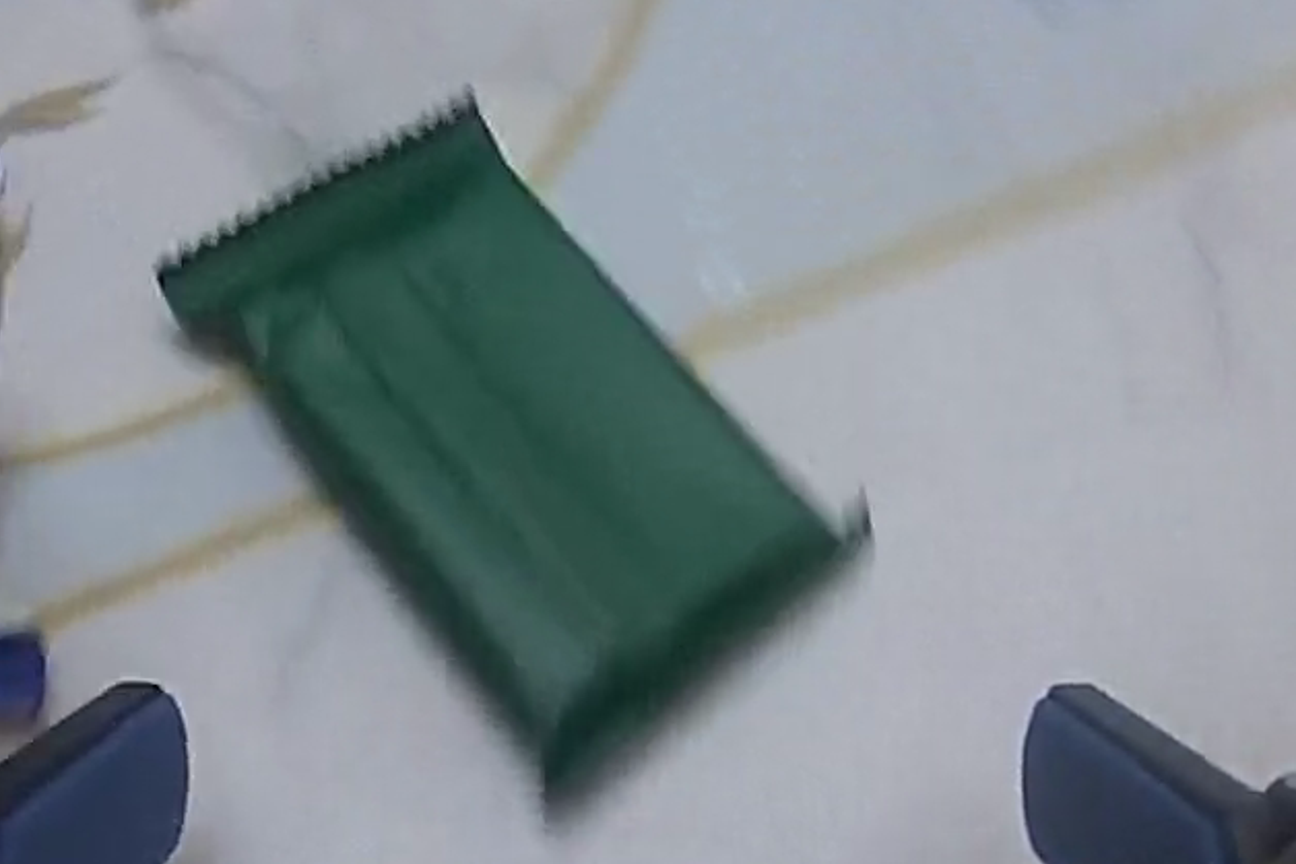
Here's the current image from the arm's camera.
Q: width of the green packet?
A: Around 4.8 cm.
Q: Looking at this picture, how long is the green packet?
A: Around 8.6 cm.
